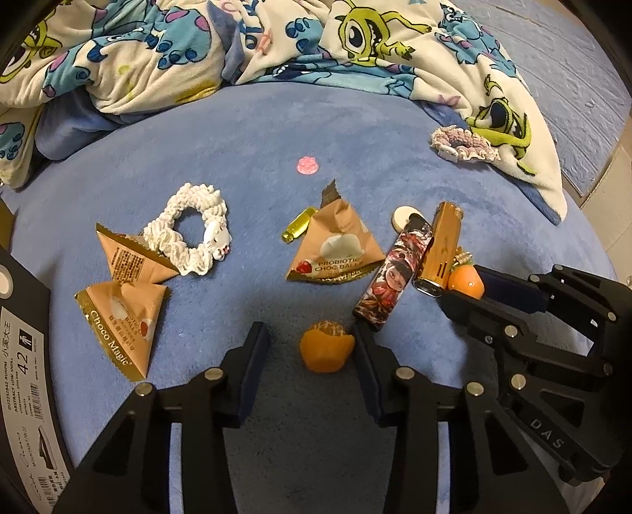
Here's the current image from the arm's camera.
Distance of pixel <501, 172> relative to pixel <300, 67> (cm)? Return JSON.
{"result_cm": 35.2}
Which is further off, pixel <438, 280> or pixel <508, 180>? Return JSON.
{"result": "pixel <508, 180>"}
If you measured straight from pixel <430, 104> to pixel <216, 128> with a ruler, what would you get (cm)? Return JSON.
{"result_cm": 29.3}
Compute the norm of the vector from pixel <438, 280> to pixel <159, 244>. Measure in cm. Return JSON.
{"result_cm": 16.0}
